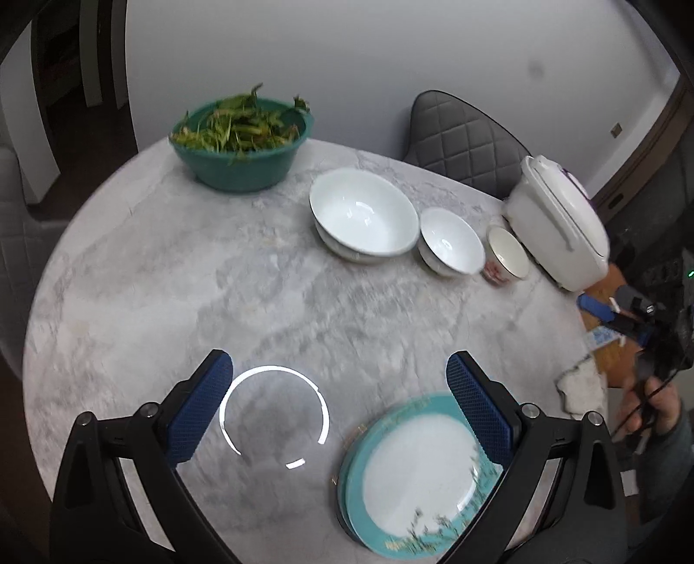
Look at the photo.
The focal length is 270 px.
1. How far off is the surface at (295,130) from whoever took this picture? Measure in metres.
0.367
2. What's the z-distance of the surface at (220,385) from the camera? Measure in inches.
3.6
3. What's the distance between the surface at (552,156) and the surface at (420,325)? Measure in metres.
1.088
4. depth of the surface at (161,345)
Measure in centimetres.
22.5
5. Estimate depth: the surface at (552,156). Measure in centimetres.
78.7
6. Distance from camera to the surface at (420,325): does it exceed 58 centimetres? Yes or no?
No.
